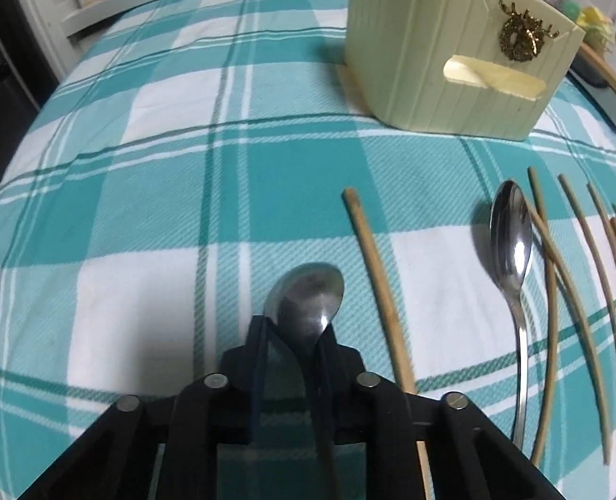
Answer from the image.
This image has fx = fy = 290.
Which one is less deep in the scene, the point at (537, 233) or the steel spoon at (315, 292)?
the steel spoon at (315, 292)
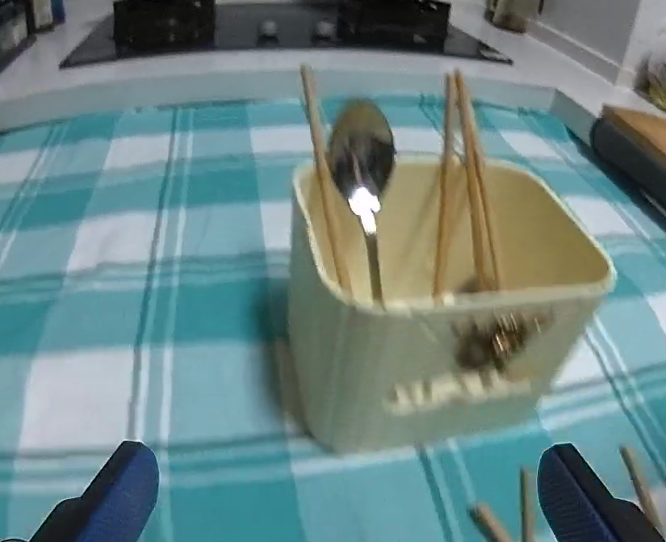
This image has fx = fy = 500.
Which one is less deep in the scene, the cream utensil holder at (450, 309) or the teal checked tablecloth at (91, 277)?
the cream utensil holder
